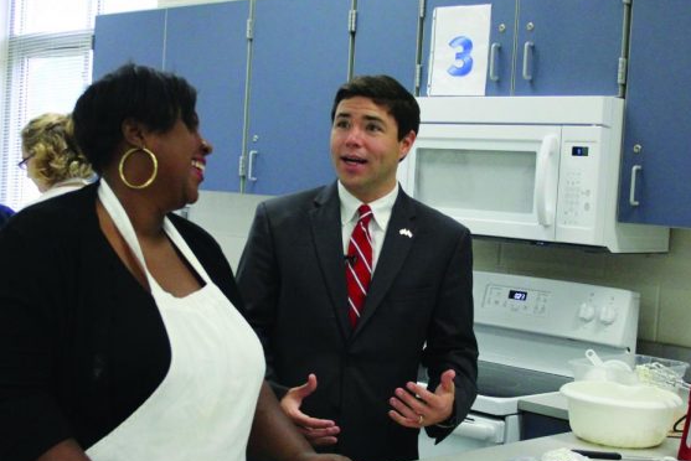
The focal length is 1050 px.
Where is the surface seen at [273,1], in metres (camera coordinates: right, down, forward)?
(-0.27, -0.86, 3.92)

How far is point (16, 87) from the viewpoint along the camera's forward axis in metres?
6.28

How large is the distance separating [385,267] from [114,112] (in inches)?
35.1

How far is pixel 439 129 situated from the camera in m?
3.31

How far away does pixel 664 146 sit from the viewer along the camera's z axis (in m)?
2.94

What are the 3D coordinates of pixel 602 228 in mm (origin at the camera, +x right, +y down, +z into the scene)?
(719, -5, 2980)

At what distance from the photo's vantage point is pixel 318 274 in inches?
93.0

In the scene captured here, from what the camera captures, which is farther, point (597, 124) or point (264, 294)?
point (597, 124)

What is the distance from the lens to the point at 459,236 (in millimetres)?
2434

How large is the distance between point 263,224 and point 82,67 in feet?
12.5

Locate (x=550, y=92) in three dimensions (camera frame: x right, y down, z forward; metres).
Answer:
(0.61, -0.41, 3.15)

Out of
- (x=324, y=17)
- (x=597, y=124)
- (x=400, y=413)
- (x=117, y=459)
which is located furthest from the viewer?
(x=324, y=17)

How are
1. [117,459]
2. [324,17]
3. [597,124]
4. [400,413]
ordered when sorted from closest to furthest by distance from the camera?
[117,459]
[400,413]
[597,124]
[324,17]

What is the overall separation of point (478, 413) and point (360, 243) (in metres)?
0.78

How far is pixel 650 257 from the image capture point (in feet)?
10.9

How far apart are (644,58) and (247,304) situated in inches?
53.6

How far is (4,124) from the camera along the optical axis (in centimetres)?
633

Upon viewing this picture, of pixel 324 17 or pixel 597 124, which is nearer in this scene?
pixel 597 124

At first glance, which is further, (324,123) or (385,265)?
(324,123)

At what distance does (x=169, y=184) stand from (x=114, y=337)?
0.27 m

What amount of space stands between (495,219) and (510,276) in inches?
12.3

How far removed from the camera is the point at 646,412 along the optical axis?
226cm

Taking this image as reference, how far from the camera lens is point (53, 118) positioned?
3.03 meters
